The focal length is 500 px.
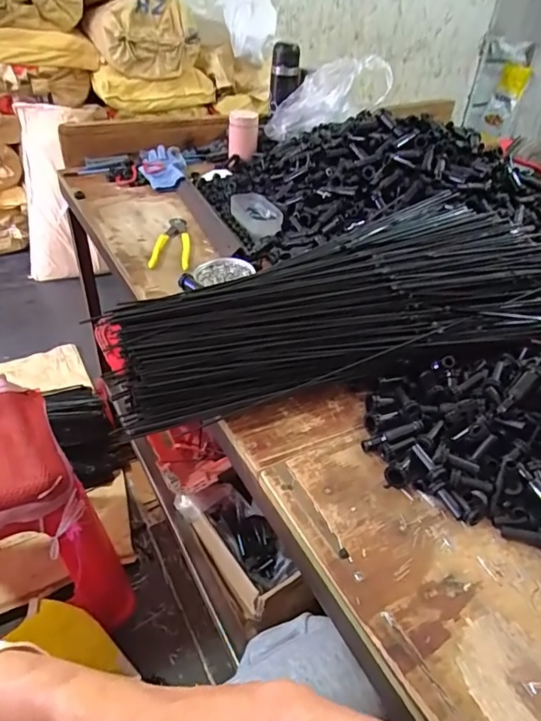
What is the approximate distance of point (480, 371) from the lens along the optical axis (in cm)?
53.8

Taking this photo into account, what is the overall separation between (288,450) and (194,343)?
0.479 feet

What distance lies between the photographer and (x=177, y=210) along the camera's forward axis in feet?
3.078

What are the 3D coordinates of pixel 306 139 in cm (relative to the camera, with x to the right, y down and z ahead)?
(7.2, -44.0, 100.3)

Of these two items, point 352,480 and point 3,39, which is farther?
point 3,39

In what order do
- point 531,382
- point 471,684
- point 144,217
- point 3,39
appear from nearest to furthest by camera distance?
1. point 471,684
2. point 531,382
3. point 144,217
4. point 3,39

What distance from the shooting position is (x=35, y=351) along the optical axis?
65.46 inches

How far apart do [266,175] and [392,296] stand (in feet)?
1.814

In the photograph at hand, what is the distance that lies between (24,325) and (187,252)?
1.149 m

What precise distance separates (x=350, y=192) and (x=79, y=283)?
1426 millimetres

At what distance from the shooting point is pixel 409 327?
1.859 feet

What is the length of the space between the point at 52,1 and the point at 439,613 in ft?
7.065

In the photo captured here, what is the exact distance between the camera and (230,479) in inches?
42.57

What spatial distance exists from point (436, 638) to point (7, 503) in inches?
24.95

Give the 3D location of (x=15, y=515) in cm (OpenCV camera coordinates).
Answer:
(-38.6, 23.5, 76.3)

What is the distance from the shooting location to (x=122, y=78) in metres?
1.818

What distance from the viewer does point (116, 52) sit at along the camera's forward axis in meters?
1.790

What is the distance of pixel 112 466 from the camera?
1.344 metres

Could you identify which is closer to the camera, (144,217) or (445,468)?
(445,468)

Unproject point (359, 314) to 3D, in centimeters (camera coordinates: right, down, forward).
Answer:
(10.0, -5.1, 56.4)

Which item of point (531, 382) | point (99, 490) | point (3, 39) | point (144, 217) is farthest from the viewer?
point (3, 39)

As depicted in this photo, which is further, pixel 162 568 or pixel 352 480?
pixel 162 568

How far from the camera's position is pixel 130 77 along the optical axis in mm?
1826
